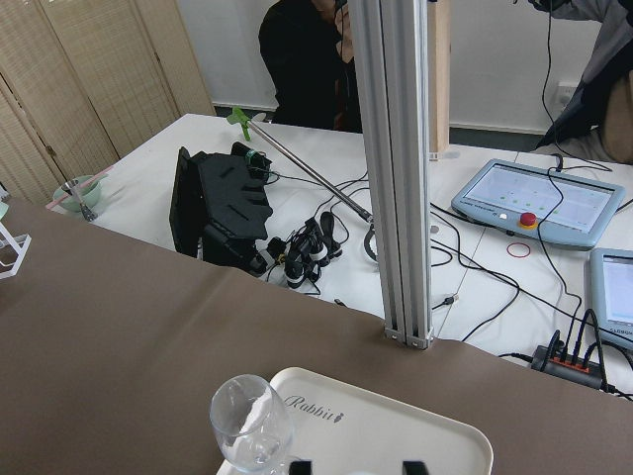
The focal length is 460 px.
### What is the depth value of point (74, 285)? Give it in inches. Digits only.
36.2

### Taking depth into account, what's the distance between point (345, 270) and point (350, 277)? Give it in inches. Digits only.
0.9

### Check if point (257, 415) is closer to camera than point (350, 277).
yep

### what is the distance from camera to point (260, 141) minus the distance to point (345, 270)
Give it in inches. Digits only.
19.5

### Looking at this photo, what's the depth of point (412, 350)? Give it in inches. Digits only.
26.2

